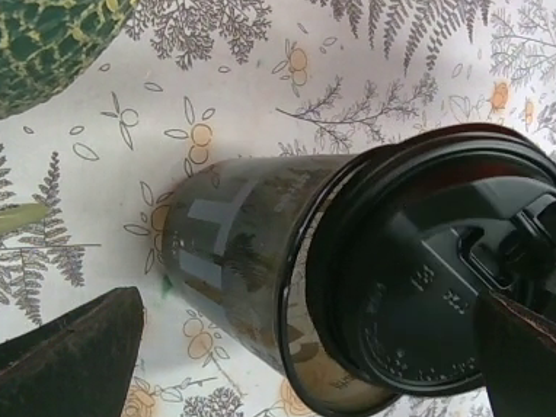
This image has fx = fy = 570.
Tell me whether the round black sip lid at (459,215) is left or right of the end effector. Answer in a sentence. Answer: From the hand's current position, the round black sip lid at (459,215) is to the right.
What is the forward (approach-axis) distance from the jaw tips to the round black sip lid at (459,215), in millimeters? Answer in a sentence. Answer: Ignoring sideways offset, the round black sip lid at (459,215) is ahead of the fingertips along the gripper's axis by 18 millimeters.
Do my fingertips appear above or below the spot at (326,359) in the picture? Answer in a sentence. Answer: The fingertips appear above the spot at (326,359) in the picture.
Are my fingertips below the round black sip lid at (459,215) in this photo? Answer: Yes.
